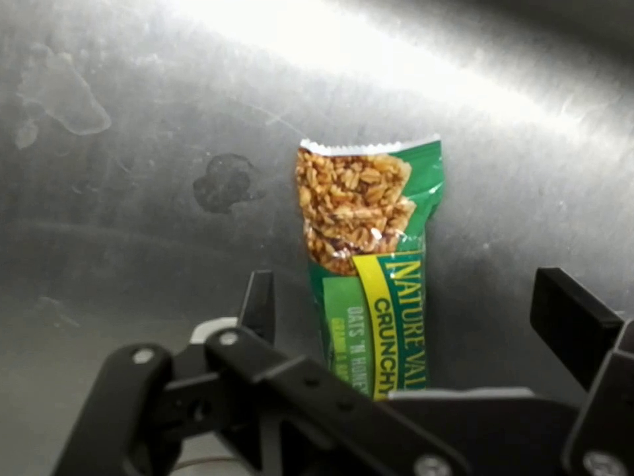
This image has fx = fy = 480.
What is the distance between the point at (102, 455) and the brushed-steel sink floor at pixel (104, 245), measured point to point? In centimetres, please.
My estimate is 11.7 centimetres.

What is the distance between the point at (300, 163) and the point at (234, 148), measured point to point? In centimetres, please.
My estimate is 2.7 centimetres.

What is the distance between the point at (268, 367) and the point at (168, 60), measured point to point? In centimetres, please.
My estimate is 12.1 centimetres.

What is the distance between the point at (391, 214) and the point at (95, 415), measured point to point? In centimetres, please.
My estimate is 11.0 centimetres.

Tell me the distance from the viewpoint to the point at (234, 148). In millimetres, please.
About 176 millimetres.

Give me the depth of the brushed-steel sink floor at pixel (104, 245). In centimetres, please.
Roughly 18.3 centimetres from the viewpoint.

